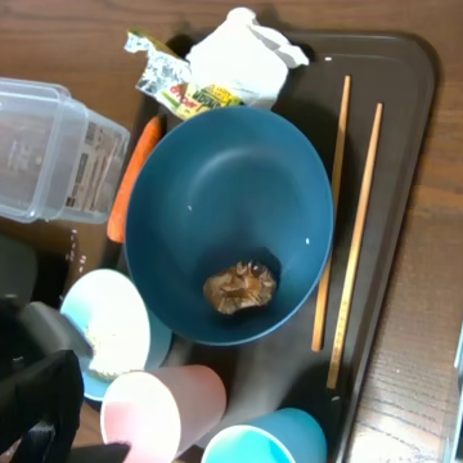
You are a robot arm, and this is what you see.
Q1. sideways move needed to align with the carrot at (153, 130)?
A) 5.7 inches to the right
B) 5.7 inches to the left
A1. B

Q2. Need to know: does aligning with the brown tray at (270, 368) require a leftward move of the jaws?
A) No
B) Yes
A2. B

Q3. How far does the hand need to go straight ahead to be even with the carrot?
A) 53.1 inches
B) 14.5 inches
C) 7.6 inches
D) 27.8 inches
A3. B

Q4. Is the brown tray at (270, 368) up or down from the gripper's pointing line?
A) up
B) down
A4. B

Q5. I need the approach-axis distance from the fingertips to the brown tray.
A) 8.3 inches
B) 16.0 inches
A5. A

